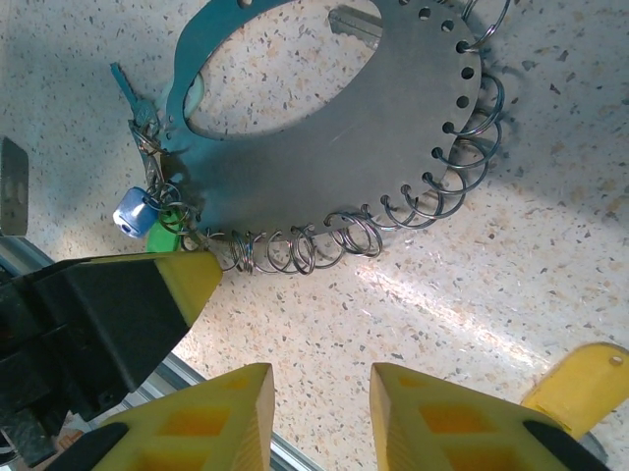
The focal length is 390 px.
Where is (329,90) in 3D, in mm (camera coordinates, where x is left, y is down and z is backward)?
(-6, -64, -165)

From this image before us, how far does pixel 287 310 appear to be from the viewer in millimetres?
207

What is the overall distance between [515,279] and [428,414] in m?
0.098

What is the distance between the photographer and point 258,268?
209 mm

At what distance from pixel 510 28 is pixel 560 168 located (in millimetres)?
50

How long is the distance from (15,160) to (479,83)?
7.97 inches

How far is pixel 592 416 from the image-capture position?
0.143 meters

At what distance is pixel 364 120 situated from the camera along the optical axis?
161mm

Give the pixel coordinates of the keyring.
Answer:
(324,147)

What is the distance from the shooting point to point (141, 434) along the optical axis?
2.40 inches

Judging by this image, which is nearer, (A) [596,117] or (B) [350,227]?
(A) [596,117]

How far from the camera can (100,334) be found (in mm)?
142

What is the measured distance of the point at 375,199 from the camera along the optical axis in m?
0.167

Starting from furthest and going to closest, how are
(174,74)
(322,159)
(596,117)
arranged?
(174,74) → (322,159) → (596,117)

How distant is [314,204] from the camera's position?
0.181 metres

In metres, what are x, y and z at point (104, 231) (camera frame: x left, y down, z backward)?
(0.150, -0.006, -0.272)

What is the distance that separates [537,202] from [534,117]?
0.098 ft

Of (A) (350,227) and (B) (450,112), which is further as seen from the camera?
(A) (350,227)
